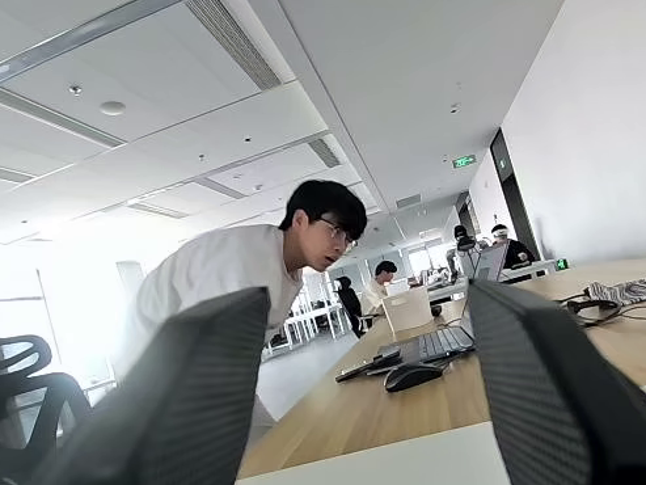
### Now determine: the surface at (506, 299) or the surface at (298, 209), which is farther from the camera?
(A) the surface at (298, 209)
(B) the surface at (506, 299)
(A)

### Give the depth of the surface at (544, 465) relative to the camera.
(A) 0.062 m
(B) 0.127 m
(A)

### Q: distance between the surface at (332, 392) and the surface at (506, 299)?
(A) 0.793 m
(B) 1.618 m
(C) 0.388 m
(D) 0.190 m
(A)

